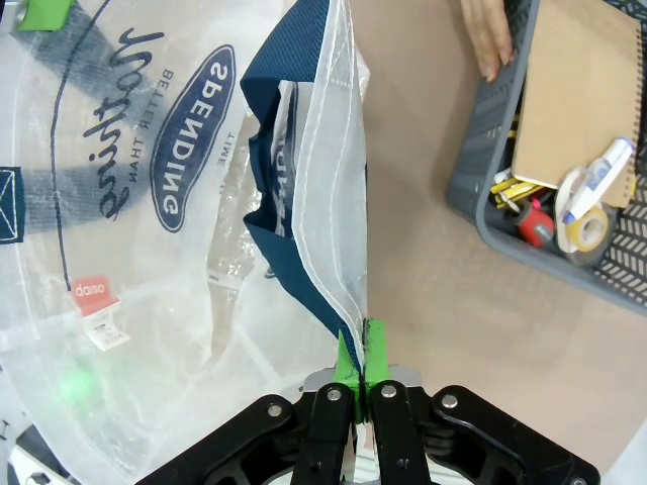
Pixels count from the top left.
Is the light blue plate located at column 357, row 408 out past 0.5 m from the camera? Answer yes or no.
I don't see the light blue plate anywhere in the frame.

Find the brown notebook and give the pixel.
column 579, row 92

